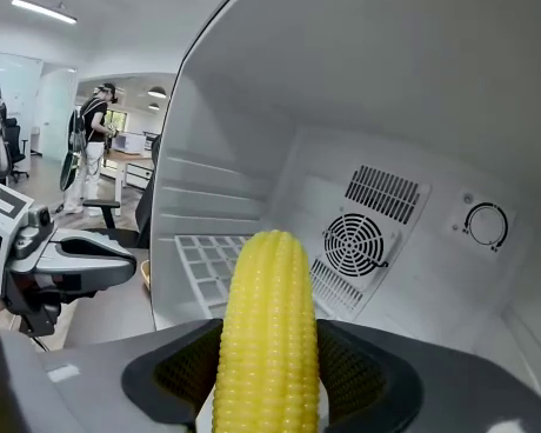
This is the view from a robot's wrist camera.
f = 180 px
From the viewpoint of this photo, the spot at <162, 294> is 11 inches away.
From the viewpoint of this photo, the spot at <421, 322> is 6 inches away.
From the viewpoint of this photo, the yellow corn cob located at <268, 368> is 2 inches away.
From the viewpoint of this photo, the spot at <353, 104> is 6 inches away.
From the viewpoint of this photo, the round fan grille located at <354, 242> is 8 inches away.
